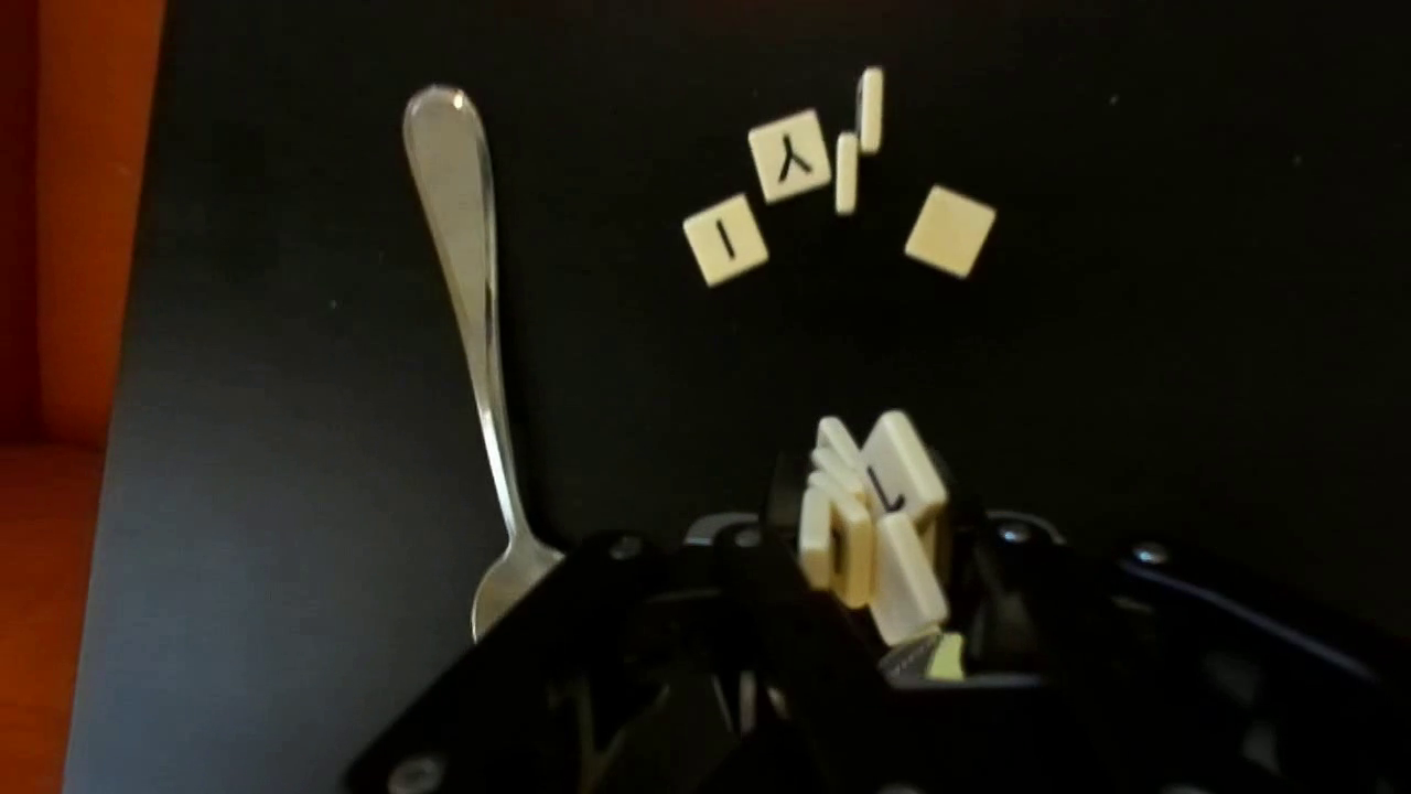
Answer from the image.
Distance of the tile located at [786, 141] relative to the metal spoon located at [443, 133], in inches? 3.8 inches
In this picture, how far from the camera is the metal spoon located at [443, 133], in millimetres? 227 millimetres
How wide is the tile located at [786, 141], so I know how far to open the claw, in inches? 0.8 inches
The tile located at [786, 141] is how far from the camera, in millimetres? 217 millimetres
